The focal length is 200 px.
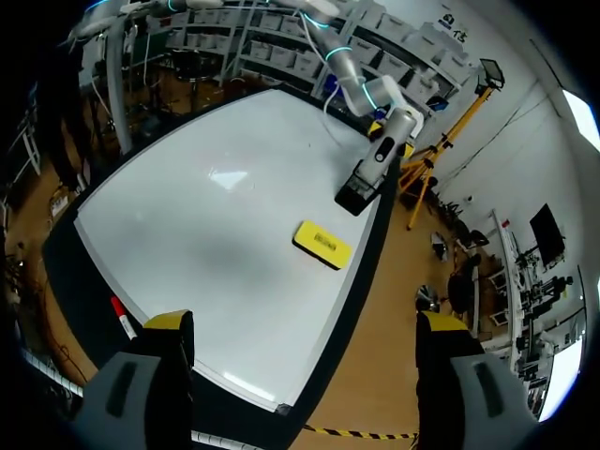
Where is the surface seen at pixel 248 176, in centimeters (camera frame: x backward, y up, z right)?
(-41.7, 11.7, -12.5)

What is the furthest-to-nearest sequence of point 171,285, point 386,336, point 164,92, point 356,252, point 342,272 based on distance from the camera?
1. point 164,92
2. point 386,336
3. point 356,252
4. point 342,272
5. point 171,285

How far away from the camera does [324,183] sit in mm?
489

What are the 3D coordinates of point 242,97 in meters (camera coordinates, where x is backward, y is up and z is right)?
(-0.594, 0.496, -0.235)

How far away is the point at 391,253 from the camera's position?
1558 millimetres

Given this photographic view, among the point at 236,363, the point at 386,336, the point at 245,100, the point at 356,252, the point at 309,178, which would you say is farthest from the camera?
the point at 386,336

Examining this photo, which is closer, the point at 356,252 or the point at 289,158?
the point at 356,252

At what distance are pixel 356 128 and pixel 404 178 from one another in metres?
1.46

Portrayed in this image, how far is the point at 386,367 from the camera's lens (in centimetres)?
103.5

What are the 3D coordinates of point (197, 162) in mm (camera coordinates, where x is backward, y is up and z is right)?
(-387, 153, -247)

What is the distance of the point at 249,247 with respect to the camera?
0.34 metres

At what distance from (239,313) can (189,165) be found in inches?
13.15

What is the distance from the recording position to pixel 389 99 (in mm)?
407

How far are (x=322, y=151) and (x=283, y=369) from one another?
553 mm

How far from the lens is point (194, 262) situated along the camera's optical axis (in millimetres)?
290

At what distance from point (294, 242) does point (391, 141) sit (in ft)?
0.86

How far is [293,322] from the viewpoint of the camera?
299 mm

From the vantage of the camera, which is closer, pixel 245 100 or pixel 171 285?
pixel 171 285

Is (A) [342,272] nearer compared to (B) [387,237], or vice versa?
(A) [342,272]

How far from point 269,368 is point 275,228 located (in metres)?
0.25

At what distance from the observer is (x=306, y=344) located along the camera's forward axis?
0.938ft

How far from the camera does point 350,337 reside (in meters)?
0.32

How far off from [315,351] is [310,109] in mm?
801
